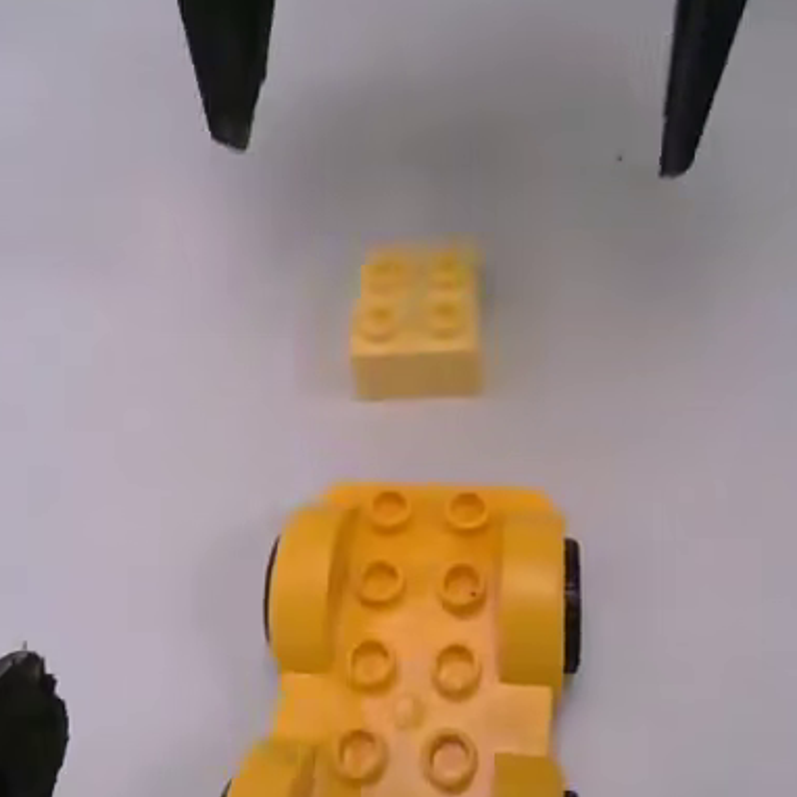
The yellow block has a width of 0.032 m.
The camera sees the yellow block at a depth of 0.202 m.
